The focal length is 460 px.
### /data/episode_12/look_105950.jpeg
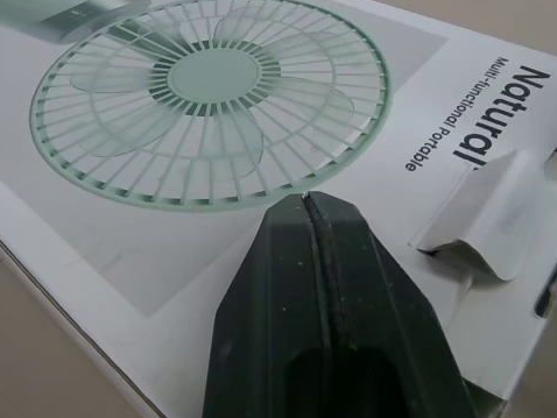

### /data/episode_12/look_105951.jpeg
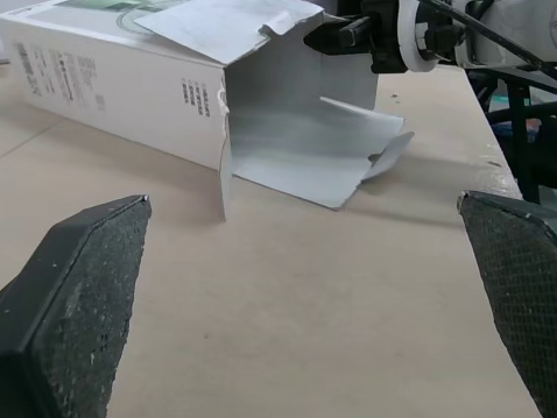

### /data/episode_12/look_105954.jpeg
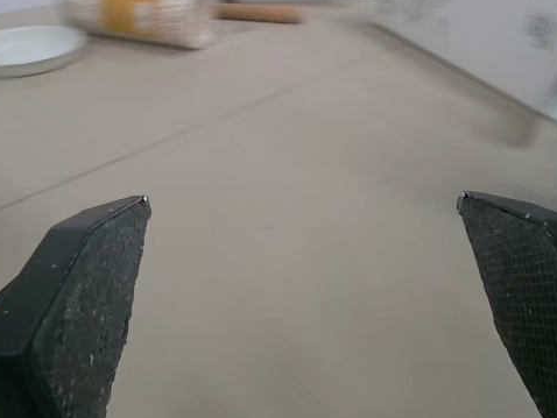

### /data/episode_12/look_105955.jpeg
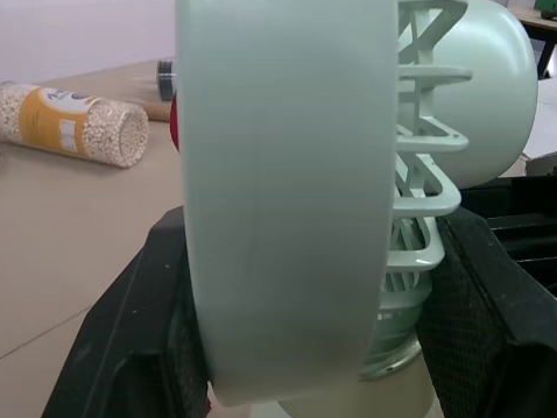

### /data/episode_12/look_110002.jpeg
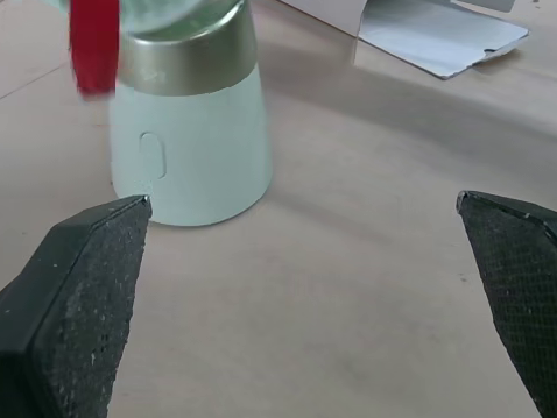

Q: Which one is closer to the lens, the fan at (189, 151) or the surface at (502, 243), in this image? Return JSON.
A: {"value": "surface at (502, 243)"}
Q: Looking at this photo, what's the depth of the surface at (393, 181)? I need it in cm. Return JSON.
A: {"value_cm": 24.6}
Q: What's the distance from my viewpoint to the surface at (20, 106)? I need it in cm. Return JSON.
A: {"value_cm": 27.3}
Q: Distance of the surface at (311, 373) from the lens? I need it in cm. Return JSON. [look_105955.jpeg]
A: {"value_cm": 7.0}
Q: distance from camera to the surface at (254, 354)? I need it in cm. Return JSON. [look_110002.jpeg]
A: {"value_cm": 17.1}
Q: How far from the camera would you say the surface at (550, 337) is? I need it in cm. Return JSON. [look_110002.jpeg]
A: {"value_cm": 7.2}
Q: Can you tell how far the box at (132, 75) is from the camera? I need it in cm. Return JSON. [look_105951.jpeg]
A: {"value_cm": 33.8}
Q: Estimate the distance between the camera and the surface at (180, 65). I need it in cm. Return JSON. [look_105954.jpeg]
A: {"value_cm": 40.3}
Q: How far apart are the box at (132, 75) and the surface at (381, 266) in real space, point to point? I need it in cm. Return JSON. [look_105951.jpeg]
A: {"value_cm": 22.7}
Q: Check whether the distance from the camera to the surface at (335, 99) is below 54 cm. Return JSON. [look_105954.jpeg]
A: {"value": true}
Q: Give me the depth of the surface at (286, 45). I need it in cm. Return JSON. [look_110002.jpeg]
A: {"value_cm": 35.4}
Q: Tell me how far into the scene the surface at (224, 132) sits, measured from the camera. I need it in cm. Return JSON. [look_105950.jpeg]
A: {"value_cm": 13.4}
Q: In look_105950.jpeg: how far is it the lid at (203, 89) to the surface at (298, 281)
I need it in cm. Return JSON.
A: {"value_cm": 9.8}
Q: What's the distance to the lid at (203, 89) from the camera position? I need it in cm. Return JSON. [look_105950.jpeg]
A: {"value_cm": 14.7}
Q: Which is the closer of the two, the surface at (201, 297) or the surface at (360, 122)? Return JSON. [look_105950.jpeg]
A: {"value": "surface at (201, 297)"}
